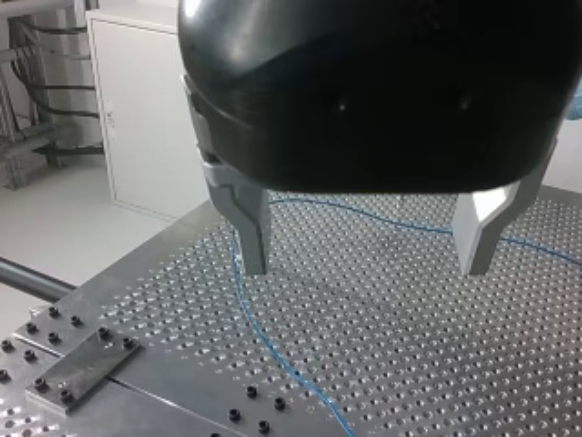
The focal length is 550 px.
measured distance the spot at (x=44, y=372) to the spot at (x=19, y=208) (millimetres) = 1771
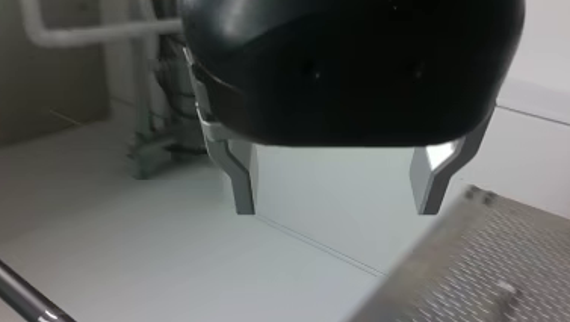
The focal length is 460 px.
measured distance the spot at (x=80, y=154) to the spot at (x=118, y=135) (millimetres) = 277
